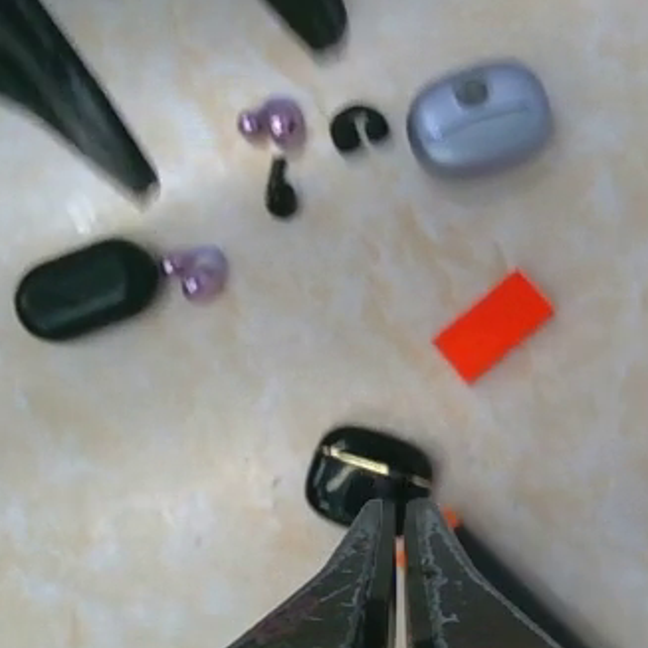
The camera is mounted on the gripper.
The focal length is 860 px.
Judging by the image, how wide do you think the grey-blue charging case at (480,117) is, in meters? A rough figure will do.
0.06 m, roughly.
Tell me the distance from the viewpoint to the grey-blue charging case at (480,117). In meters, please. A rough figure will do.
The camera is 0.37 m from the grey-blue charging case at (480,117).
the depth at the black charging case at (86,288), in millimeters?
It's 382 mm away.
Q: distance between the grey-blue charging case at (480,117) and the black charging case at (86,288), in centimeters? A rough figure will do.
Approximately 19 cm.
